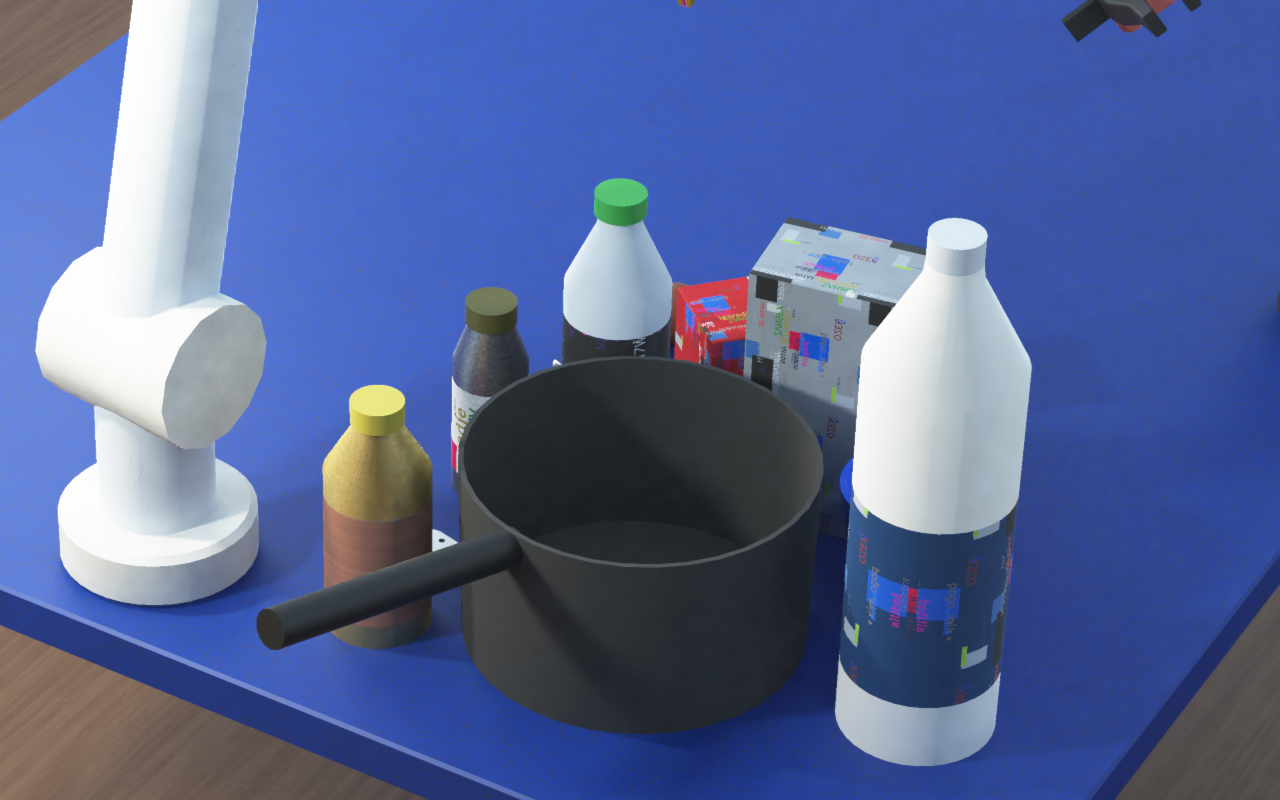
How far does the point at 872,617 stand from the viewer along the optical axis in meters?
2.20

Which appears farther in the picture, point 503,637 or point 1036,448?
point 1036,448

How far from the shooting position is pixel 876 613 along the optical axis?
2197 millimetres

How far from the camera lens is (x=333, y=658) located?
2304mm

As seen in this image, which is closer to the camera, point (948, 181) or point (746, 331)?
point (746, 331)

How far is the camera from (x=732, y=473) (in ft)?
7.79

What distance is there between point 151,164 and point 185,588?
254 millimetres

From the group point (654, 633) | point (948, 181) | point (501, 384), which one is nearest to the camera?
point (654, 633)

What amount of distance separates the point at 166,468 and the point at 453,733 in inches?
8.77

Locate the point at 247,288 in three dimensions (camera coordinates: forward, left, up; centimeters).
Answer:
(261.0, 24.6, 7.0)

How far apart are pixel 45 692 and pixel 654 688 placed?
1146 mm

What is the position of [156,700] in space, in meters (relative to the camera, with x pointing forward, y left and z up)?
(3.275, 0.380, -0.236)

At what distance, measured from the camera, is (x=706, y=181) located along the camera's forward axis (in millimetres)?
2733

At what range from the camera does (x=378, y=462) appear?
2.25 m

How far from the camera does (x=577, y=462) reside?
238.2 cm

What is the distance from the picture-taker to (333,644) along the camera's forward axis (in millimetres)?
2314

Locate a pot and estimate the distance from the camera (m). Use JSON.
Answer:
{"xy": [618, 499], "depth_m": 2.403}

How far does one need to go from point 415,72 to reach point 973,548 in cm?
80.7
